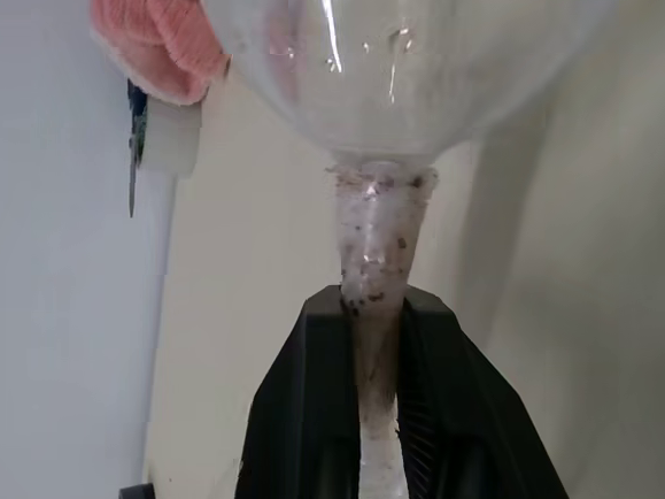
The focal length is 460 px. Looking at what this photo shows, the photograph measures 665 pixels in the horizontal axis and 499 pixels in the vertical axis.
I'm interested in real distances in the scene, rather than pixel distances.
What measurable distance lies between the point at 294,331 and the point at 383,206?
0.083ft

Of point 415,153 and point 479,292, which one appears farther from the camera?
point 479,292

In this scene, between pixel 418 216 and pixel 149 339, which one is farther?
pixel 149 339

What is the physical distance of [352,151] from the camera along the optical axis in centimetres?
7.8

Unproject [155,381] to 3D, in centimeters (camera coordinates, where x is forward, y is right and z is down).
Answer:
(50.6, -20.0, 15.0)

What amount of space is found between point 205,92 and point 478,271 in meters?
0.321

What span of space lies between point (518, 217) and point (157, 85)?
1.082 feet

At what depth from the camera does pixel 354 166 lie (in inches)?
2.94

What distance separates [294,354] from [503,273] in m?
0.058

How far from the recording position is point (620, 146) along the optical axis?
0.284 feet

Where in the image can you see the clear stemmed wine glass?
(393, 51)

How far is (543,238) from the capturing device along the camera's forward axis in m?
0.098

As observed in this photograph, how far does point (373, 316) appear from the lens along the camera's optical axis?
7.8 cm

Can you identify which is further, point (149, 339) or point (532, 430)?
point (149, 339)

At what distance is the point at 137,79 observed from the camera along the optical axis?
13.73 inches

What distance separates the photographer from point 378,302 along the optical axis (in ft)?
0.254

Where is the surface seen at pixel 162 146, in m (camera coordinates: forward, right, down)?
(0.387, -0.146, -0.088)

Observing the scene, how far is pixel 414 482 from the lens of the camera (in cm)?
7.1
